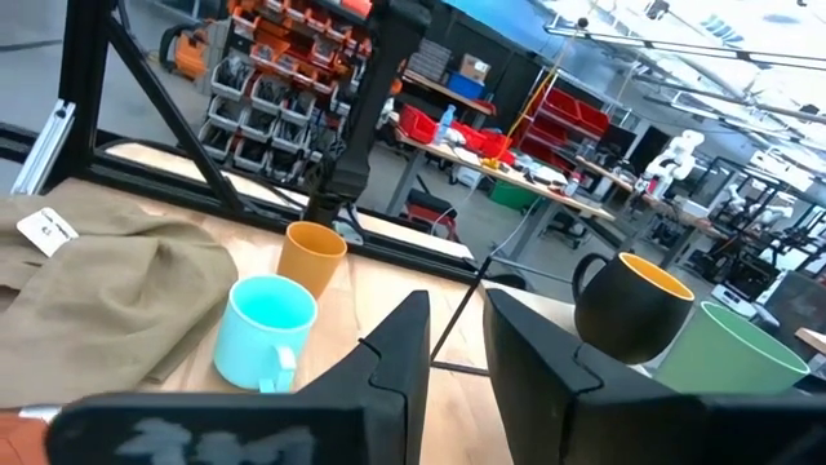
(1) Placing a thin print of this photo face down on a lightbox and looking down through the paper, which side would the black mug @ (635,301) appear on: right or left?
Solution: left
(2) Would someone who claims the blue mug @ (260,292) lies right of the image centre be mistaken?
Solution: yes
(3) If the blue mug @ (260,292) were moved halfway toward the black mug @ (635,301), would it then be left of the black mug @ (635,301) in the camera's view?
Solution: yes
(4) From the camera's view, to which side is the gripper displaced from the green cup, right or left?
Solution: left
